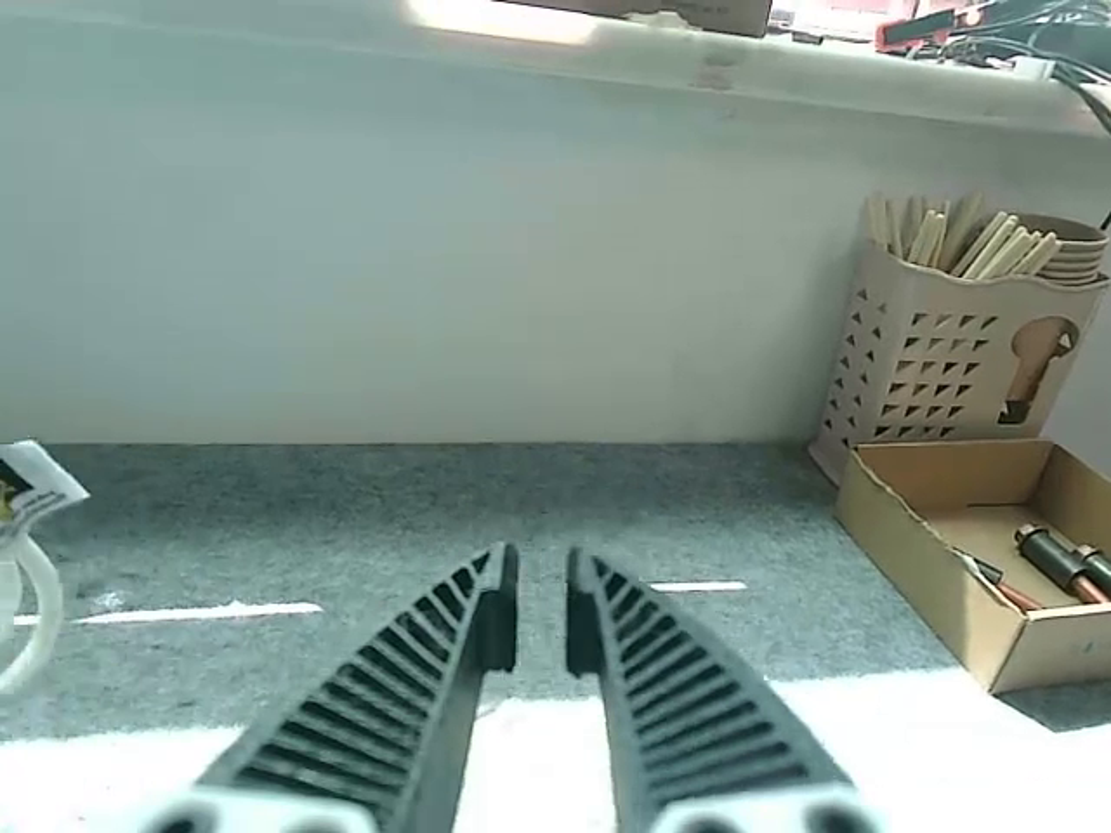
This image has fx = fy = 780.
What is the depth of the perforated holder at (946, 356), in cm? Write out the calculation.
Physical size ~ 14.6 cm
Edge pixels: (835, 360), (1057, 391)
Apparent size = sqrt((1057 - 835)**2 + (391 - 360)**2) = 224 px
Distance = focal length * physical size / apparent size = 780 * 14.6 / 224 = 50.8 cm
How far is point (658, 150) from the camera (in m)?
0.470
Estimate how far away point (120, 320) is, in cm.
45.8
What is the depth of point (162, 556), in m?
0.405
